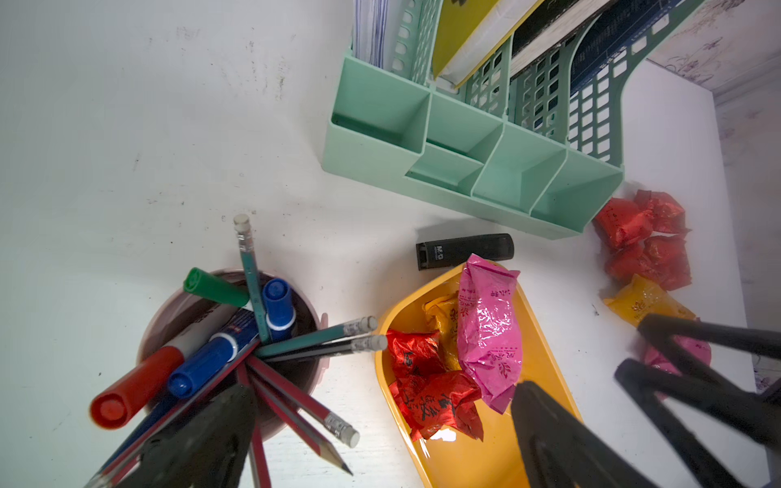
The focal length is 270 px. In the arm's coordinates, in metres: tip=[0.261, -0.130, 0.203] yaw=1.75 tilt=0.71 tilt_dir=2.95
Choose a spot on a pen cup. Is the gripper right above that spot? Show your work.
Pen cup: pixel (183, 307)
Where the gripper would land: (329, 329)
Offset right in the picture ≈ -0.098 m
Offset up in the picture ≈ 0.026 m
Picture right, in the arm's axes = (cos(yaw), sin(yaw)) = (cos(1.75), sin(1.75)) = (-0.178, 0.984)
Picture up, in the arm's axes = (-sin(yaw), cos(yaw)) = (-0.984, -0.178)
Move = offset right × picture right + offset up × picture up = -0.098 × (-0.178, 0.984) + 0.026 × (-0.984, -0.178) = (-0.008, -0.101) m
Target = tip + move = (0.261, -0.130) + (-0.008, -0.101) = (0.253, -0.231) m
Length of the move = √((-0.008)² + (-0.101)²) = 0.101 m
Lined up (within 0.02 m)? 0.101 ≥ 0.02, so no
